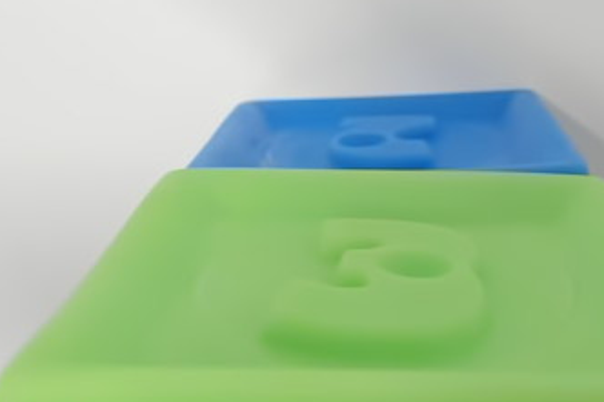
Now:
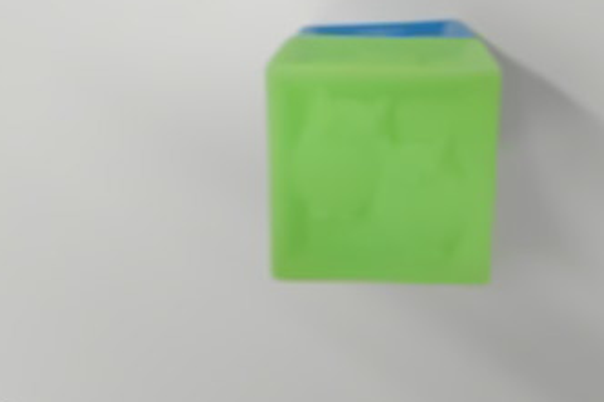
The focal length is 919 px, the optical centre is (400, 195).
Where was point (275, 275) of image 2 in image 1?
out of view
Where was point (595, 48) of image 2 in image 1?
out of view
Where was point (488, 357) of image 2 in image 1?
out of view
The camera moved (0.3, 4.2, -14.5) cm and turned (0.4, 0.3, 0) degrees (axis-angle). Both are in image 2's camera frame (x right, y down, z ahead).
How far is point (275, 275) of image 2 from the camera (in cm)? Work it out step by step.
In image 1: out of view, so can't triangulate
Estimated depth: about 22.1 cm
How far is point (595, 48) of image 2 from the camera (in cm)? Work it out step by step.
In image 1: out of view, so can't triangulate
Estimated depth: about 31.3 cm
